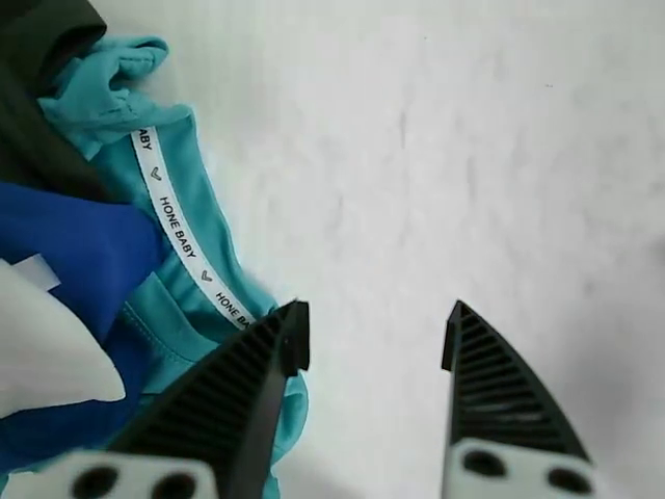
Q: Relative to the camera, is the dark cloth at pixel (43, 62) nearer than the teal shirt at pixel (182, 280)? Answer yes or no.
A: yes
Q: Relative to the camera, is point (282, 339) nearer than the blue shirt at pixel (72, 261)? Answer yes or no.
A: yes
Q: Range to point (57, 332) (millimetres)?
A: Point (57, 332) sits about 164 millimetres away.
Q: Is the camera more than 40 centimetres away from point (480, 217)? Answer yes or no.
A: no
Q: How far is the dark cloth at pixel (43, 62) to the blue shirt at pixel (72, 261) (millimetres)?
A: approx 67 millimetres
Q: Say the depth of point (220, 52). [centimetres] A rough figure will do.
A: I'd estimate 18 centimetres.
